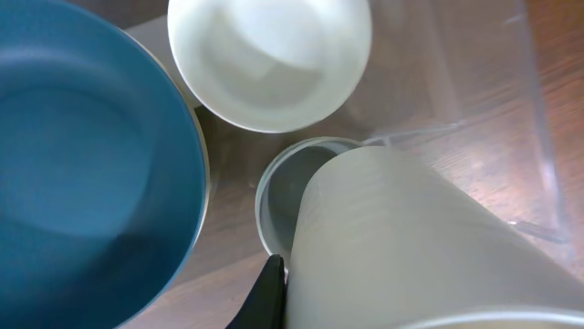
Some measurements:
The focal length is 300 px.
Distance from camera: which is greater, the blue bowl @ [82, 174] or the spot at pixel [240, 270]? Answer in a sentence. Answer: Of the blue bowl @ [82, 174] and the spot at pixel [240, 270], the one farther from the camera is the spot at pixel [240, 270].
Distance from camera: which is greater, the spot at pixel [429, 98] or the white bowl @ [269, 59]? Answer in a sentence. Answer: Of the spot at pixel [429, 98] and the white bowl @ [269, 59], the one farther from the camera is the spot at pixel [429, 98].
Distance from camera: which is greater, the spot at pixel [219, 288] or the spot at pixel [290, 89]? Answer in a sentence. Answer: Of the spot at pixel [219, 288] and the spot at pixel [290, 89], the one farther from the camera is the spot at pixel [219, 288].
Give an estimate of the distance between the blue bowl @ [82, 174] and the pale green cup @ [277, 186]. Answer in centimetres. Answer in a sentence. Answer: Between the blue bowl @ [82, 174] and the pale green cup @ [277, 186], the distance is 14.4 centimetres.
